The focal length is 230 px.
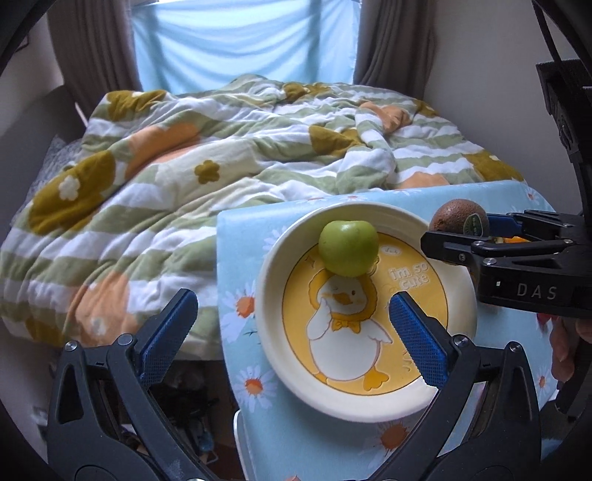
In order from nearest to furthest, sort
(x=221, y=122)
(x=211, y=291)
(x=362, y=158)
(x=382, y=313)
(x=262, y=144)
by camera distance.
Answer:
(x=382, y=313)
(x=211, y=291)
(x=362, y=158)
(x=262, y=144)
(x=221, y=122)

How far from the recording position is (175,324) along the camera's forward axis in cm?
8.3

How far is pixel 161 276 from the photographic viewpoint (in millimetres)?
395

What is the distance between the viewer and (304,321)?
17.9 cm

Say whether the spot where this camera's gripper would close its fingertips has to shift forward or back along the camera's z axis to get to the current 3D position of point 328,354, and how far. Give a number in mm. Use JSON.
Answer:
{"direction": "forward", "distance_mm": 32}

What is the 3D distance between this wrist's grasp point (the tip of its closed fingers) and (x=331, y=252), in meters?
0.059

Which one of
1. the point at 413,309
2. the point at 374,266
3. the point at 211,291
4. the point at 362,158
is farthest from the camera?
the point at 362,158

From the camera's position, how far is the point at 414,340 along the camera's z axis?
81mm

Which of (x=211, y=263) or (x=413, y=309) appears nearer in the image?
(x=413, y=309)

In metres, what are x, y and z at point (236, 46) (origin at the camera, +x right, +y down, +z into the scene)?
(-0.327, -1.012, 0.956)

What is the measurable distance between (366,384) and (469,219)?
14.8 centimetres

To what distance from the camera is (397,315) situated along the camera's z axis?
0.101 metres

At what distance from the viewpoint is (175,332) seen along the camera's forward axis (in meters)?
0.082

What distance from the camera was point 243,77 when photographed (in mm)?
958

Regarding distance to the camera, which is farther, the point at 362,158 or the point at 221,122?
the point at 221,122

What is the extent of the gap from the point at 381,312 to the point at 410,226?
94mm

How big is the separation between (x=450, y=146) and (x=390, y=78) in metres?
0.749

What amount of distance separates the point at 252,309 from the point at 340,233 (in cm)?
10.1

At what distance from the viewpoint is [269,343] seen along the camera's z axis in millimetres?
142

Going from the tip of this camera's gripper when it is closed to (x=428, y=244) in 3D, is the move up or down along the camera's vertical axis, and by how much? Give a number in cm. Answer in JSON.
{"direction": "up", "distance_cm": 2.2}

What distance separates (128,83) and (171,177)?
90.2 cm

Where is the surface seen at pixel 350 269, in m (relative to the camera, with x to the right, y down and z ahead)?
(0.045, 0.035, 0.179)

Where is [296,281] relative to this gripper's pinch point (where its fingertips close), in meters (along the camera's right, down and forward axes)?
(0.002, 0.014, 0.070)

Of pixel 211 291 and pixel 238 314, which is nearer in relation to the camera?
pixel 238 314

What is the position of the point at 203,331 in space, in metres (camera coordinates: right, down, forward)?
(-0.151, 0.175, 0.329)

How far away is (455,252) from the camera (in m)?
0.110

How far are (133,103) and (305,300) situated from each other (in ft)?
2.824
